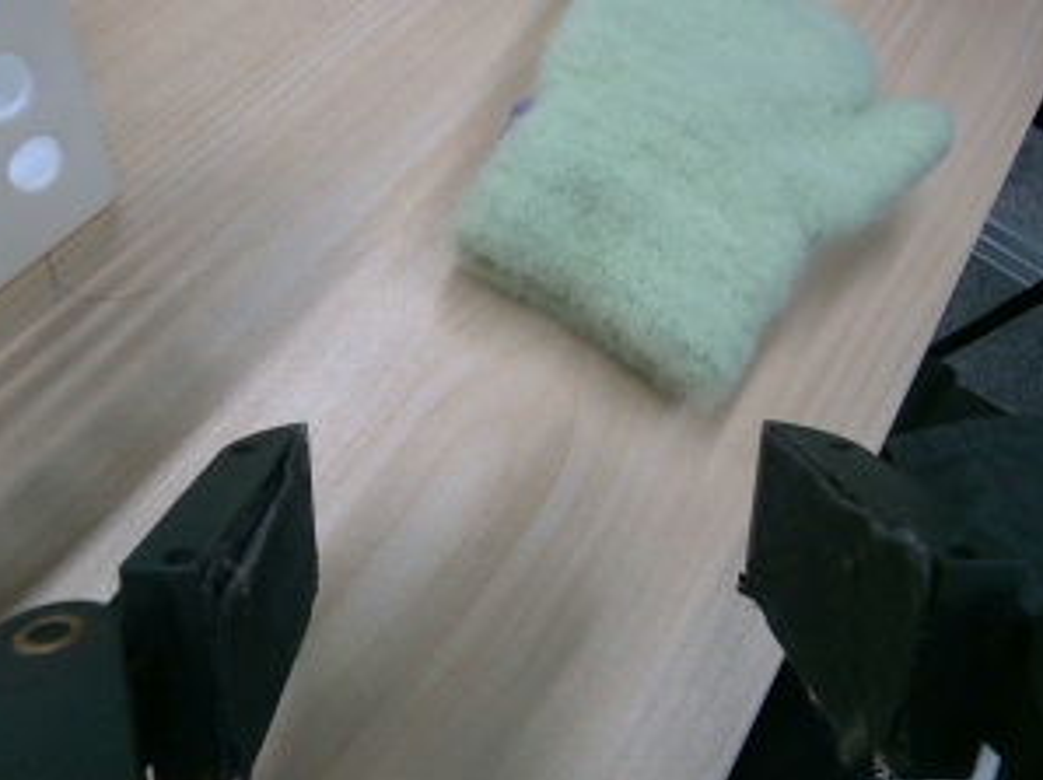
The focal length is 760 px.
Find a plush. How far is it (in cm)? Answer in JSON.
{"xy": [705, 148], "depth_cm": 14.5}
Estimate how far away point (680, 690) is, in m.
0.125
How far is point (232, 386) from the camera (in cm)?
13.2
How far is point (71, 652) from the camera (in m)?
0.062
